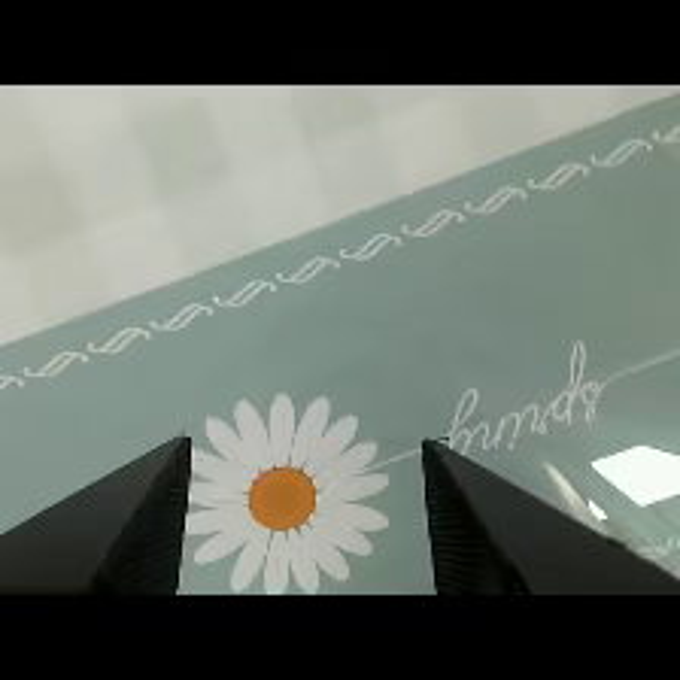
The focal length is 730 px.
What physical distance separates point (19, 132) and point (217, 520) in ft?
0.73

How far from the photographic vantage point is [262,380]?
15.31 inches

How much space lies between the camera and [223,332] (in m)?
0.38

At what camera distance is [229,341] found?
1.253ft

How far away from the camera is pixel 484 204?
14.98 inches

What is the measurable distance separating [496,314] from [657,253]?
9.5 centimetres

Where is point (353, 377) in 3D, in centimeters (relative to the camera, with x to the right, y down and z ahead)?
(2.0, 1.4, 39.5)

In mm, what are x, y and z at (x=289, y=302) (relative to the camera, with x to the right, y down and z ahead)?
(-14, -26, 381)

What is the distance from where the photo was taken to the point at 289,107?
0.36 metres

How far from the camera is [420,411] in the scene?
40.4 centimetres

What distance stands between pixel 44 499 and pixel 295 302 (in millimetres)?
173

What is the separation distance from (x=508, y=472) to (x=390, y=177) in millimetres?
181

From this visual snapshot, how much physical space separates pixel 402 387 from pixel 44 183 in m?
0.21

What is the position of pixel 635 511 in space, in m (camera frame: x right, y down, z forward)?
(0.190, 0.095, 0.435)

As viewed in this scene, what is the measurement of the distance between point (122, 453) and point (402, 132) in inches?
8.73

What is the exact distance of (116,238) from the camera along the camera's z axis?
1.193 ft

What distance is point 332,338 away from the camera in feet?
1.27

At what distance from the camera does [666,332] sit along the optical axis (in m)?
0.41
